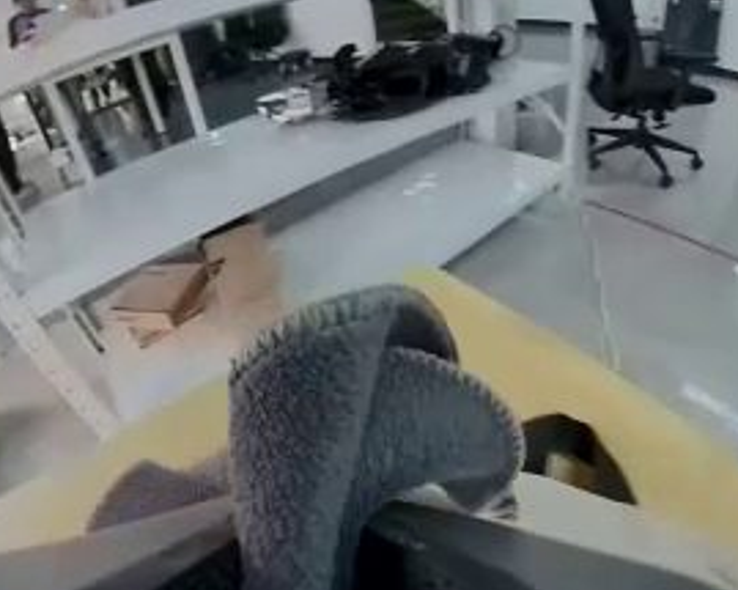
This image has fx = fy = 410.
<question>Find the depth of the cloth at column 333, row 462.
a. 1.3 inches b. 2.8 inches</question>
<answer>b</answer>
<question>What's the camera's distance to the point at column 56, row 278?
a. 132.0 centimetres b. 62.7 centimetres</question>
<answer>b</answer>
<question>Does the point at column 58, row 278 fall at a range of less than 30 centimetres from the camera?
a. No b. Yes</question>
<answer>a</answer>
